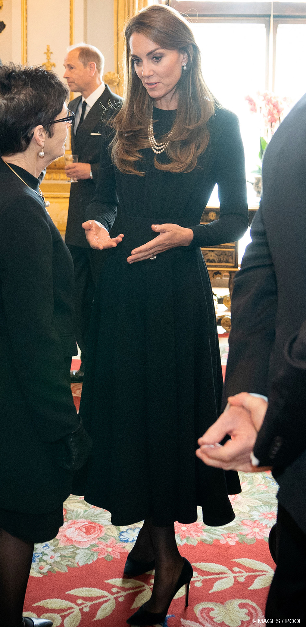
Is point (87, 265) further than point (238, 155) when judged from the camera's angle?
Yes

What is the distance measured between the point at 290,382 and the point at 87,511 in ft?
6.39

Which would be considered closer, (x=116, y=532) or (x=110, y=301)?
(x=110, y=301)

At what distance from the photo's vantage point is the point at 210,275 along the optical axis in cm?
545

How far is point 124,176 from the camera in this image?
175 cm

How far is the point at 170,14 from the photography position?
5.43 ft

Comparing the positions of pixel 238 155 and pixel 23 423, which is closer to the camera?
pixel 23 423

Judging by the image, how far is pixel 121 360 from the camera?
1618mm

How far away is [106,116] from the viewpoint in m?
1.96

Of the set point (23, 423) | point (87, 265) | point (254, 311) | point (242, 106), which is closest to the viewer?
point (254, 311)

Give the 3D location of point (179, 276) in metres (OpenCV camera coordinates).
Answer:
(0.08, -0.11, 1.66)

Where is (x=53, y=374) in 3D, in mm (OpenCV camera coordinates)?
(-244, 151, 1348)

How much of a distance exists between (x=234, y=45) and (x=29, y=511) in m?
6.64

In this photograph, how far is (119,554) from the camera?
2016mm

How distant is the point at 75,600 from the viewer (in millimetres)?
1739

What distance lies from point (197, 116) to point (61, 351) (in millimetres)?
853

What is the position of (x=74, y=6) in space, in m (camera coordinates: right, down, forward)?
(-0.86, -3.39, 6.04)

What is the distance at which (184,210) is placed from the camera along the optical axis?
1.70 metres

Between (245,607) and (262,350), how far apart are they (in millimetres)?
1233

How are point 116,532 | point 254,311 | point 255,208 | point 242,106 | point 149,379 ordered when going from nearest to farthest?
1. point 254,311
2. point 149,379
3. point 116,532
4. point 255,208
5. point 242,106

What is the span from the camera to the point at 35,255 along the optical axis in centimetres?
132

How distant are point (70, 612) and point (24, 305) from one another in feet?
3.31

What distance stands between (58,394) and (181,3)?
645cm
